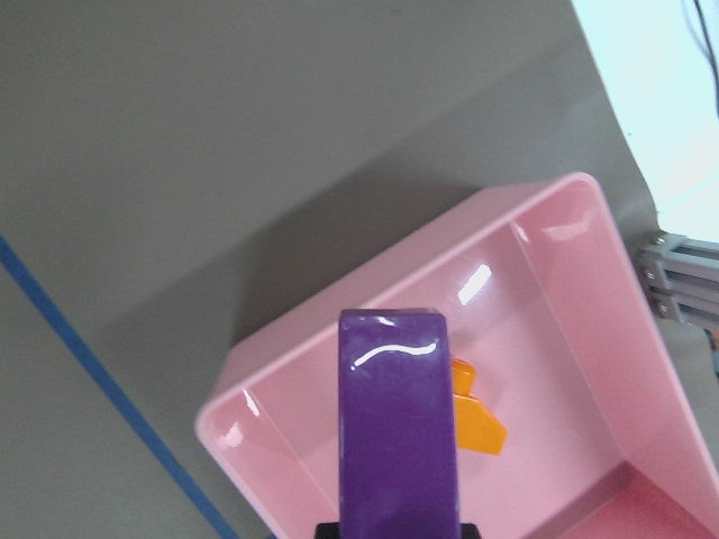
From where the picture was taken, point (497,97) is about 366 mm away.
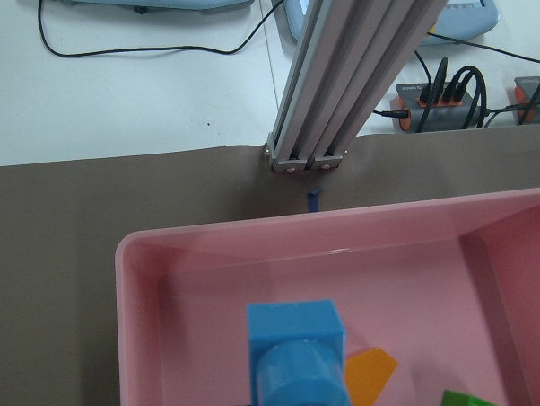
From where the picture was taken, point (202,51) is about 551 mm away.
